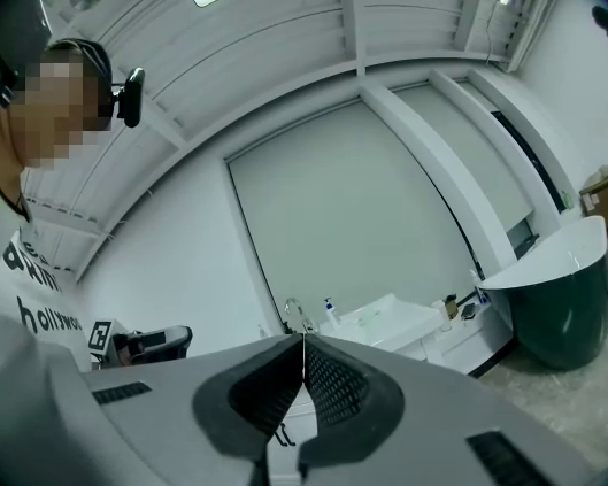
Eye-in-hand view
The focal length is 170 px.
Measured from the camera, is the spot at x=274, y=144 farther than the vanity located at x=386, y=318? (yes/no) Yes
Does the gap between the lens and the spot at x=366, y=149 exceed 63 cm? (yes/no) Yes
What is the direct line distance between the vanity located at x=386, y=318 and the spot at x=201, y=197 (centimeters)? ~158.1 cm
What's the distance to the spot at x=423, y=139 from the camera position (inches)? ~41.3 in
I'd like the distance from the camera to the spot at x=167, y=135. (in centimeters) ~115.1 cm
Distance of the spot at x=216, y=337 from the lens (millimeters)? ~1060 mm
